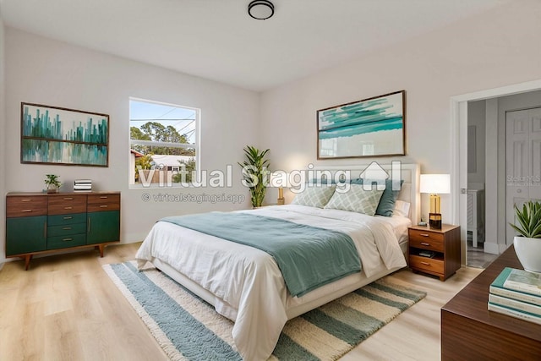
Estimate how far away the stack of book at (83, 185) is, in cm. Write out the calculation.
Edge pixels: (73, 185), (92, 185)
True size ≈ 25.6 cm
Size in pixels = 92 - 73 = 19 px
Focal length ≈ 270 px
Distance = focal length · true size / size in pixels = 270 · 25.6 / 19 = 363.8 cm
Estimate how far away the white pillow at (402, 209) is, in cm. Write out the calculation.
Edge pixels: (403, 200), (401, 216)
True size ≈ 19.8 cm
Size in pixels = √((403 - 401)² + (216 - 200)²) = 16 px
Distance = focal length · true size / size in pixels = 270 · 19.8 / 16 = 334.1 cm
